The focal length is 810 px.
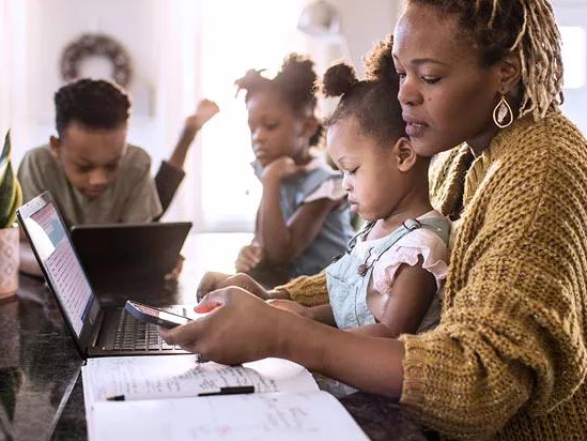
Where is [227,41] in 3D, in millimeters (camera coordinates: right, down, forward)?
(-493, -1331, 5965)

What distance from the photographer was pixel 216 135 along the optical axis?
5993 millimetres

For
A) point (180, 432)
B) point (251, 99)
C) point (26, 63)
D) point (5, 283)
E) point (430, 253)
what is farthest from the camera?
point (26, 63)

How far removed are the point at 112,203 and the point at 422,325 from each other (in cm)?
170

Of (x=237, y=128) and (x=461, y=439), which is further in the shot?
(x=237, y=128)

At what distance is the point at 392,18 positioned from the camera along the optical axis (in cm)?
613

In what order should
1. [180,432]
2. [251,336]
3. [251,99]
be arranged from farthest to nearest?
[251,99] → [251,336] → [180,432]

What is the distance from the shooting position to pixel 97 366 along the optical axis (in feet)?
3.58

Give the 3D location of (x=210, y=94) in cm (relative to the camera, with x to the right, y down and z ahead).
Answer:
(-62, -93, 597)

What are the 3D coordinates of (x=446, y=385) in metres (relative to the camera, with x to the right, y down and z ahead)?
(0.17, 0.19, 0.91)

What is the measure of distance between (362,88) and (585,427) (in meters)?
0.64

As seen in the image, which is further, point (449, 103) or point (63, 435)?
point (449, 103)

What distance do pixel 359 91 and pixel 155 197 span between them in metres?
1.54

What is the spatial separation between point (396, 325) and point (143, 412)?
1.44 feet

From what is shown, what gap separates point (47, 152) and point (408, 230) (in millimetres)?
1701

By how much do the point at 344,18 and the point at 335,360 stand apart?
17.7ft

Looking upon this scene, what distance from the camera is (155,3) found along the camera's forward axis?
5.91 m

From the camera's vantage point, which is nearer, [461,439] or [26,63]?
[461,439]

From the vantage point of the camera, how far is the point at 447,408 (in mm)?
911

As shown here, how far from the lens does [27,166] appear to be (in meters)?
2.55

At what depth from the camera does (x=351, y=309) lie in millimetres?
1327

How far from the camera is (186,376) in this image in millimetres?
1015

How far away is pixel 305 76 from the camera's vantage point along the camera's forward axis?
2.45 meters
